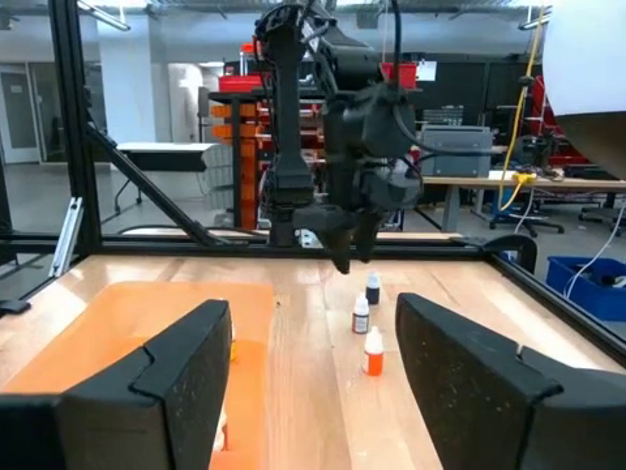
<question>What is the distance between the point at (248, 257) and the point at (545, 137), measured point to point?
[A] 2.652 metres
[B] 5.723 metres</question>
<answer>A</answer>
<question>What's the depth to the point at (506, 366)?
[A] 0.234 metres
[B] 0.071 metres
[C] 0.128 metres
[D] 0.425 metres</question>
<answer>B</answer>
<question>How much farther from the viewer is the point at (535, 105) than the point at (69, 210)?
[A] 6.472 metres
[B] 1.652 metres
[C] 0.834 metres
[D] 3.270 metres</question>
<answer>D</answer>
<question>Please compute the straight-line distance between the point at (69, 210) and the point at (535, 105).
[A] 4.199 metres
[B] 26.258 metres
[C] 7.736 metres
[D] 14.252 metres</question>
<answer>A</answer>
